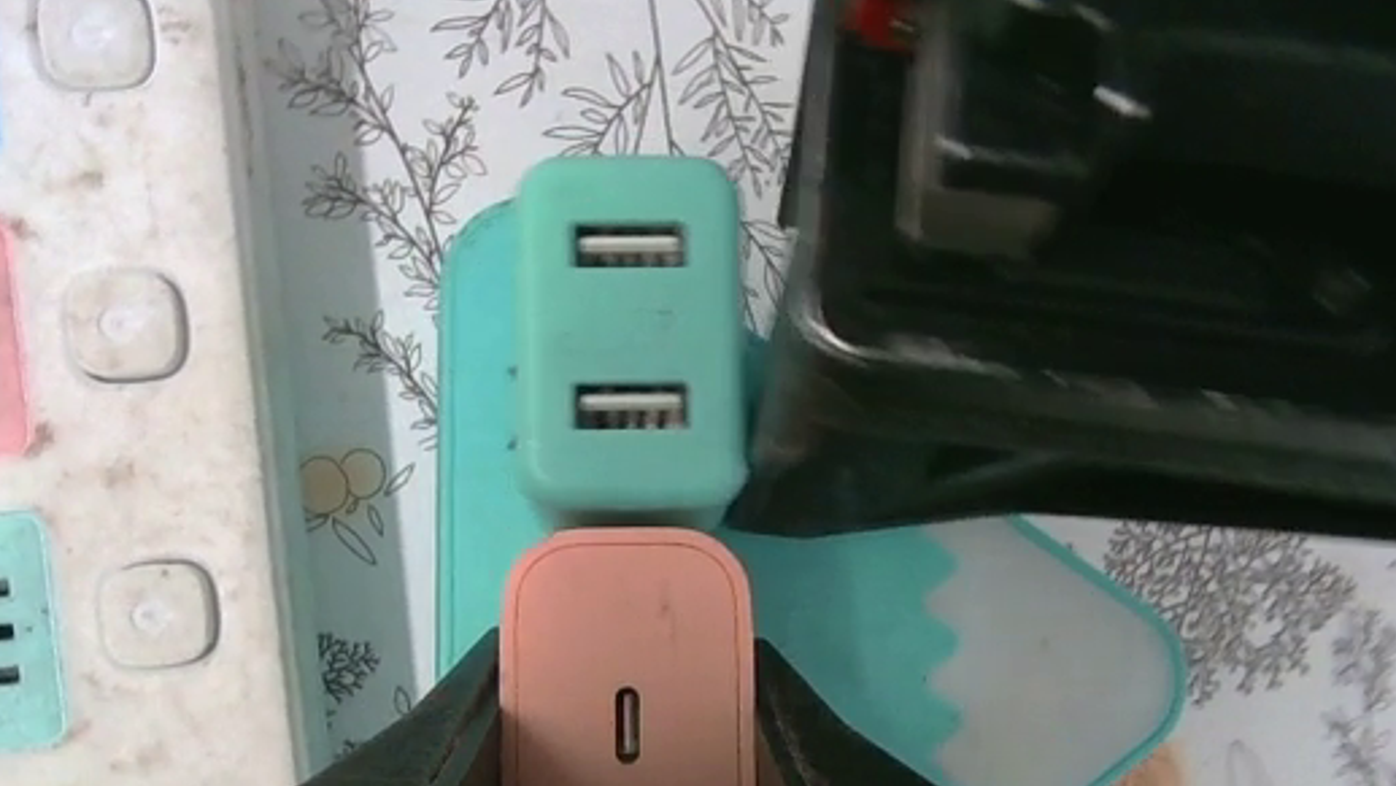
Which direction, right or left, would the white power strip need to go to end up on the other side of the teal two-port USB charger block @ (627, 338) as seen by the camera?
right
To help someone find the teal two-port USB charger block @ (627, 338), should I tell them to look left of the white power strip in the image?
no
